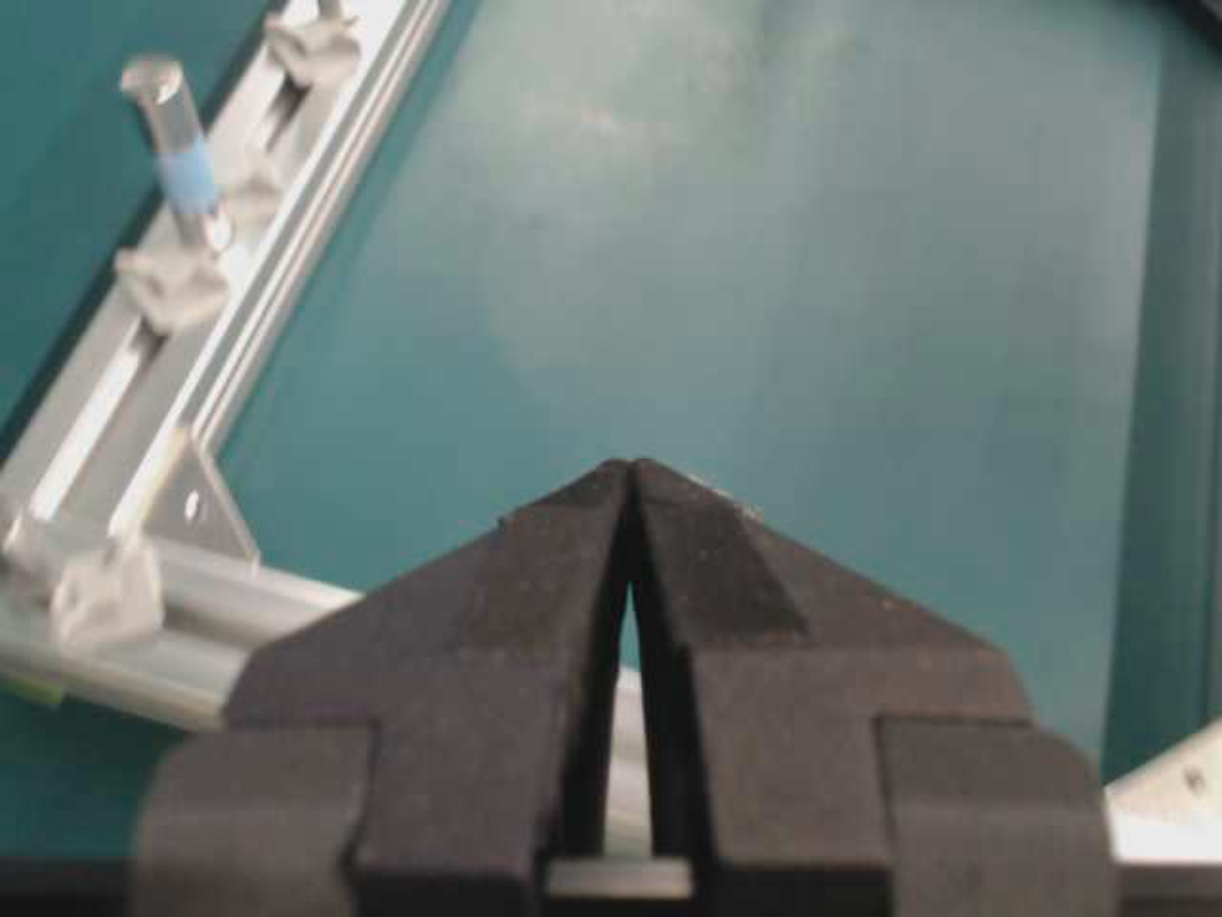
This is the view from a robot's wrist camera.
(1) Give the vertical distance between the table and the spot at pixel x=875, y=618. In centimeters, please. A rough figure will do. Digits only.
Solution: 19
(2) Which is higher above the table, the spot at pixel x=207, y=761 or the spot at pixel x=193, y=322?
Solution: spot at pixel x=207, y=761
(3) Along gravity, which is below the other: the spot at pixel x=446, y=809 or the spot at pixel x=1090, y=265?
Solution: spot at pixel x=1090, y=265
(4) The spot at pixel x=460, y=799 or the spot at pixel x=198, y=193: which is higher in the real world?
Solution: spot at pixel x=460, y=799
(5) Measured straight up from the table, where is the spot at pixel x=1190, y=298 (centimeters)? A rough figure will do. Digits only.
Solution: 0
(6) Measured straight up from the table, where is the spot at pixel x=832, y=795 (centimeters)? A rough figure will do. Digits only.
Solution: 20
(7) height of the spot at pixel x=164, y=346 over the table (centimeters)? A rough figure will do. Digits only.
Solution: 3
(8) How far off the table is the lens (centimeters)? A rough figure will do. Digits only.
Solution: 26
